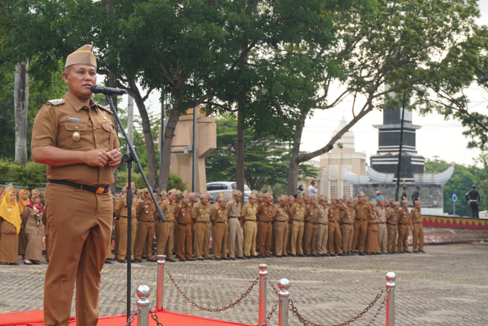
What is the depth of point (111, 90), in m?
5.223
